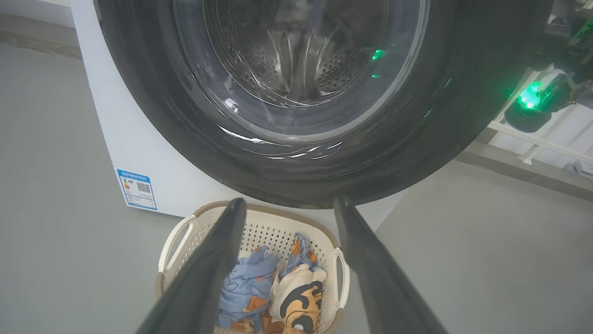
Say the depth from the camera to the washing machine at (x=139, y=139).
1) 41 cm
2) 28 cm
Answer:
1) 41 cm
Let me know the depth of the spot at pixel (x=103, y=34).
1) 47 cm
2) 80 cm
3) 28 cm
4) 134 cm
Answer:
3) 28 cm
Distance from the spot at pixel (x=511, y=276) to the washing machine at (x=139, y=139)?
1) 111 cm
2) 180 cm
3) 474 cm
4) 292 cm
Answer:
1) 111 cm
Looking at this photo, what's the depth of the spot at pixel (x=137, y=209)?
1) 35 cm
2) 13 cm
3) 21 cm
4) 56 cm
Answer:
4) 56 cm
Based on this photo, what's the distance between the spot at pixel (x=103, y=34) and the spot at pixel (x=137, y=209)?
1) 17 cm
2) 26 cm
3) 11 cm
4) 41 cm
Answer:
4) 41 cm
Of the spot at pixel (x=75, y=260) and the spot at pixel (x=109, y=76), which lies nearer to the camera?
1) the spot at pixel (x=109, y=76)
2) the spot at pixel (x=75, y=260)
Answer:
1) the spot at pixel (x=109, y=76)
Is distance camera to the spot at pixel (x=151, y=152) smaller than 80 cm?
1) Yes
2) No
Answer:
1) Yes
